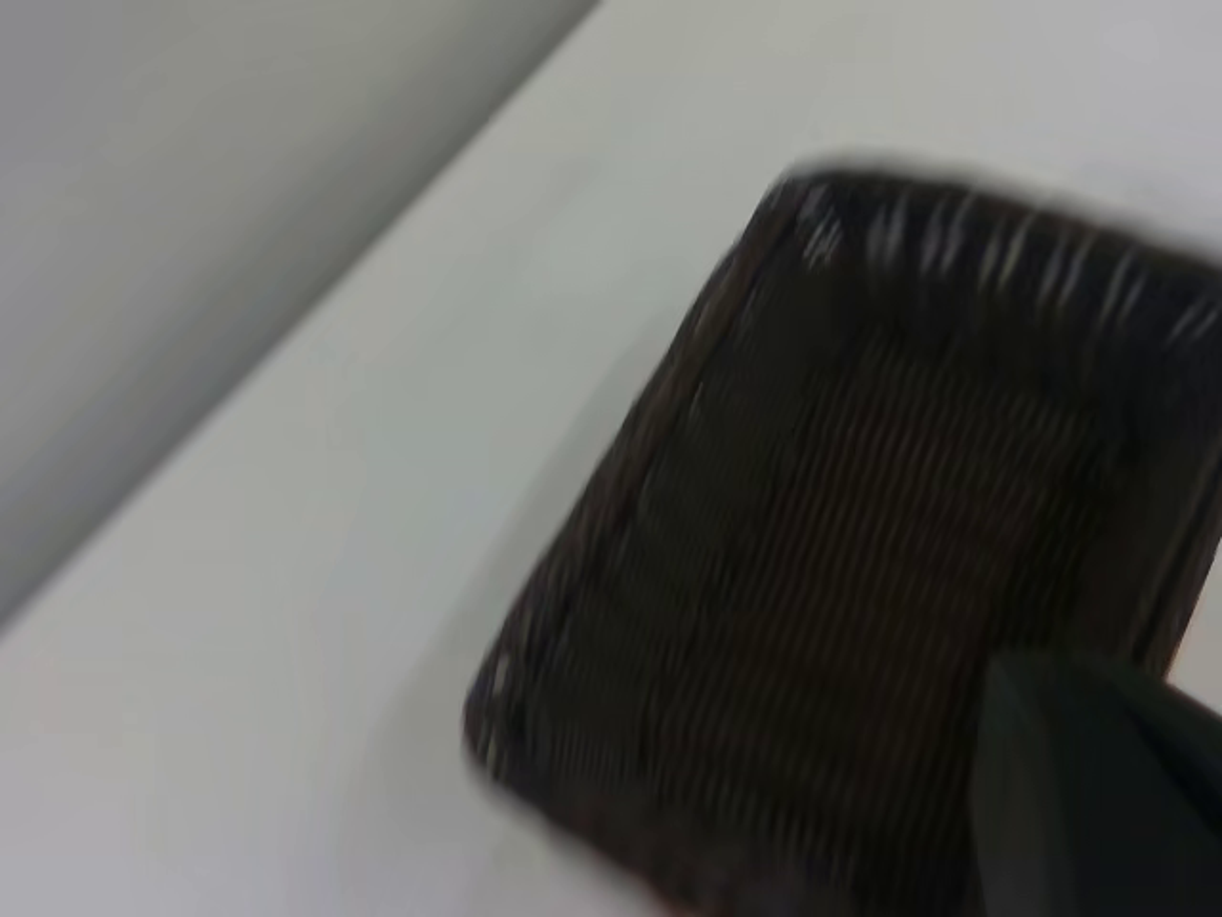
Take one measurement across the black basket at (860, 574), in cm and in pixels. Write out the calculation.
True size ≈ 21.2 cm
Edge pixels: (637, 399), (1047, 644)
Size in pixels = sqrt((1047 - 637)^2 + (644 - 399)^2) = 478 px
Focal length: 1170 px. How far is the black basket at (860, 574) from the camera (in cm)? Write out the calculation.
Depth = focal length * true size / size in pixels = 1170 * 21.2 / 478 = 51.9 cm
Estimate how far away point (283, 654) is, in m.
0.615
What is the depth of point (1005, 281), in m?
0.544
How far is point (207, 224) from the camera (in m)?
0.686
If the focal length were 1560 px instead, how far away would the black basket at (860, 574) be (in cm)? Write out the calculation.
Depth = focal length * true size / size in pixels = 1560 * 21.2 / 478 = 69.2 cm
